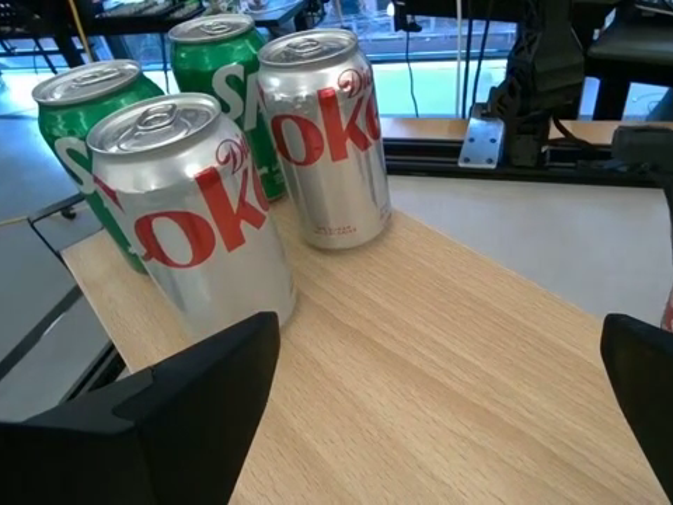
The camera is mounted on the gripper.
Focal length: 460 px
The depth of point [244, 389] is 3.6 in.
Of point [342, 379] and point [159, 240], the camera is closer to point [159, 240].
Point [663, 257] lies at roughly 17.1 in from the camera.
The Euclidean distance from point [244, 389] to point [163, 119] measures 5.8 in.
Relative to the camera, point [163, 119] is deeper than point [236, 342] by 4.3 in.
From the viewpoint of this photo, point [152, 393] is 2.8 in away.
